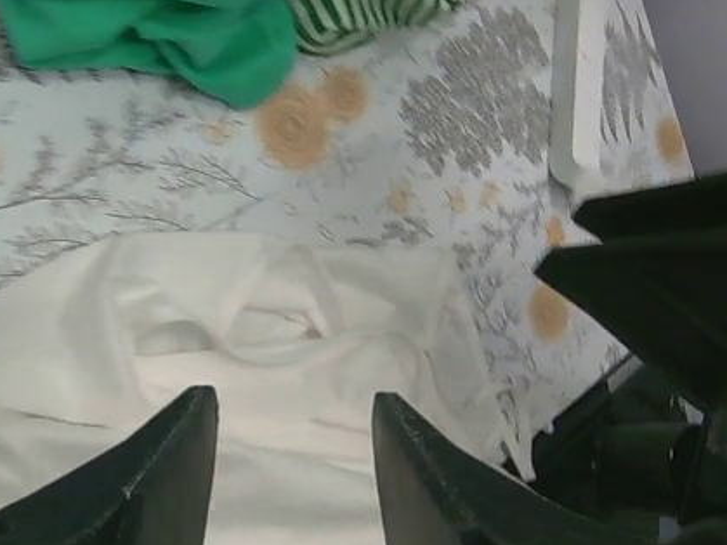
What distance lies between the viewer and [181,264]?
31.2 centimetres

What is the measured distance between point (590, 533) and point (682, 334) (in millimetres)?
199

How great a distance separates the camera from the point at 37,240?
273mm

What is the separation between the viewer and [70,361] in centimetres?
27.5

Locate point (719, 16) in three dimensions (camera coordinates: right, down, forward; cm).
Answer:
(29.0, -20.8, 59.9)

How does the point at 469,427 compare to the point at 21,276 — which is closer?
the point at 21,276

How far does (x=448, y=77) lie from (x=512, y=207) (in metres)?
0.093

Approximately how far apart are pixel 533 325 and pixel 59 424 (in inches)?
12.02

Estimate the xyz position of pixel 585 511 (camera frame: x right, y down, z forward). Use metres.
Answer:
(0.149, 0.161, 0.462)

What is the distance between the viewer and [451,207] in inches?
16.69

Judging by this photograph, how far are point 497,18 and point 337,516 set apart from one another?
33.3cm

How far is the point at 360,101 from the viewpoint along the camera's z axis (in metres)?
0.389

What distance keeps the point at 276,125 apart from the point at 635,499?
32.5 cm

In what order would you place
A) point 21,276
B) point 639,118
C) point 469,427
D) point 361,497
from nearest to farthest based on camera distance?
point 21,276
point 361,497
point 469,427
point 639,118

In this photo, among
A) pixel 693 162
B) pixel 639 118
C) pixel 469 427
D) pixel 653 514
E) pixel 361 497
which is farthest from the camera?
pixel 693 162

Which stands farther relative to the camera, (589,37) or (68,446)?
(589,37)

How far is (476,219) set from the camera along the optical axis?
0.436m

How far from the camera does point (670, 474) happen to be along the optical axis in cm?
42.4

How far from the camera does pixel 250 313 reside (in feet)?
1.083

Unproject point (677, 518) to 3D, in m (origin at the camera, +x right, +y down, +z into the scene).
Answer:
(0.193, 0.152, 0.426)

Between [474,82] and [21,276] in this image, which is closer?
[21,276]

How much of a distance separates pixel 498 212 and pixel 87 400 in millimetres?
281

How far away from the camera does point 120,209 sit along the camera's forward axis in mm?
297
